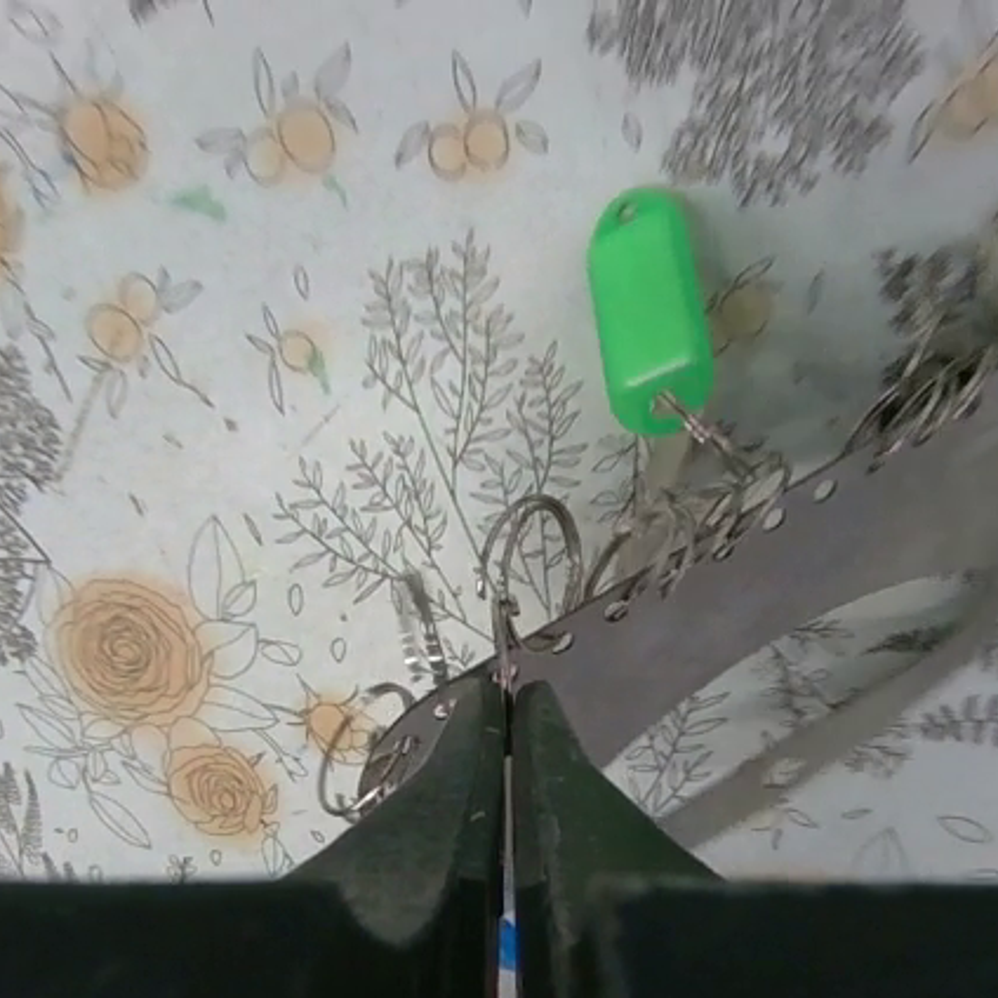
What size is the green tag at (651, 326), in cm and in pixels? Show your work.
True size ≈ 4.7 cm
Opposite edges: (630, 192), (669, 432)
Size in the image = sqrt((669 - 630)^2 + (432 - 192)^2) = 243 px
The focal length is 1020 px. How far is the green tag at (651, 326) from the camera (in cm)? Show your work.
Distance from the camera = focal length * true size / size in the image = 1020 * 4.7 / 243 = 19.7 cm
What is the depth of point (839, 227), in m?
0.20
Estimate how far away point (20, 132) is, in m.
0.21
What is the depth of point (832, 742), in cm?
23.1
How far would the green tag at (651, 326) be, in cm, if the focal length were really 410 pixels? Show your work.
Distance from the camera = focal length * true size / size in the image = 410 * 4.7 / 243 = 7.9 cm
